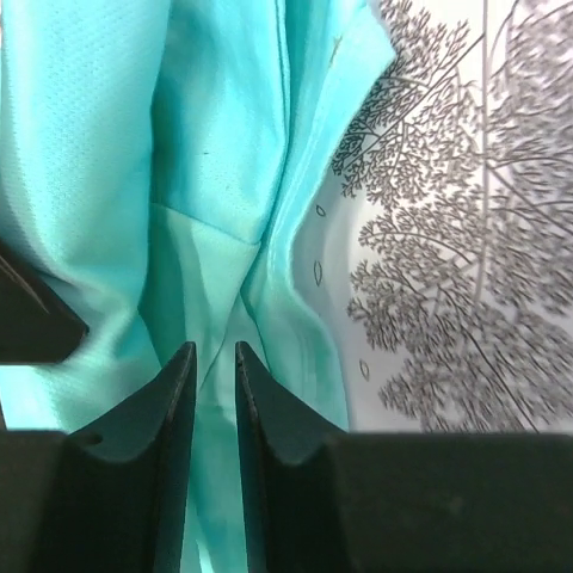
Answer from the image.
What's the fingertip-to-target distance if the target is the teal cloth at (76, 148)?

It measures 0.072 metres.

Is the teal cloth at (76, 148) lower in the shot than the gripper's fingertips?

No.

